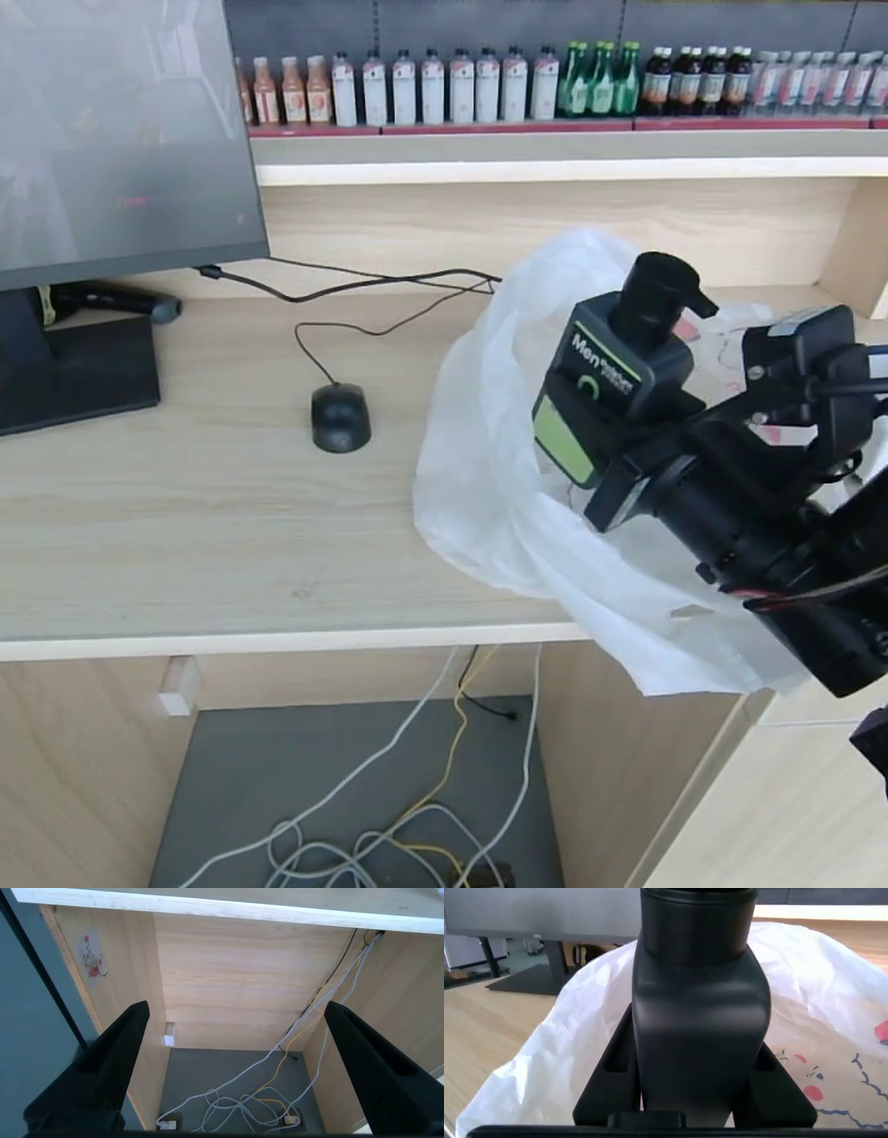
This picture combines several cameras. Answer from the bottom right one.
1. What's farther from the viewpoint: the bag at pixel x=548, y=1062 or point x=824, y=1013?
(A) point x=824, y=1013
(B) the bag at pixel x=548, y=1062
A
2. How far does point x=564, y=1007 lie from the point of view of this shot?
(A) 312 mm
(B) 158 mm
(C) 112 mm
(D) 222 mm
C
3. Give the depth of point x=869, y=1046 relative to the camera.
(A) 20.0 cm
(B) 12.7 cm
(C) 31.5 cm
A
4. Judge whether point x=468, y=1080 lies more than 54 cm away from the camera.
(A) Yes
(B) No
B
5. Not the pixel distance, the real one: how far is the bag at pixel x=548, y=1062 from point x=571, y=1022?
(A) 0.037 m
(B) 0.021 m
B
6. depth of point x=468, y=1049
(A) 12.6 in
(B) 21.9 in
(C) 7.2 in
A
